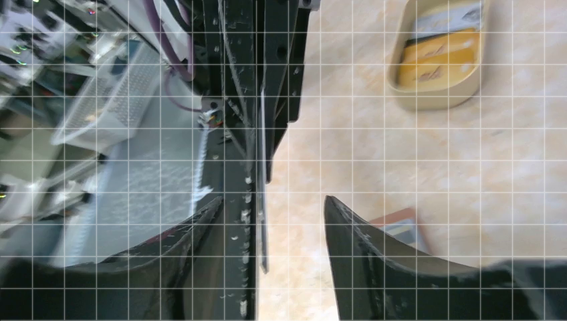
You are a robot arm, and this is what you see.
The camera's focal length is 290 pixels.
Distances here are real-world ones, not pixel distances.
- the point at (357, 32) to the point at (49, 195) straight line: 38in
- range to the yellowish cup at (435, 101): 13in
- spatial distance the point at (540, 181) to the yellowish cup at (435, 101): 5in
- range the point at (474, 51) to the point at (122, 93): 30in
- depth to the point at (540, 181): 10in
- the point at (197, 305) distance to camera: 3in
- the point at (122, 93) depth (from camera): 29in
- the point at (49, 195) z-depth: 34in
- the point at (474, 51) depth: 13in
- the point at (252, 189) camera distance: 18in
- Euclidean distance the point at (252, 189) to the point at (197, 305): 14in
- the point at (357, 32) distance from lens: 20in
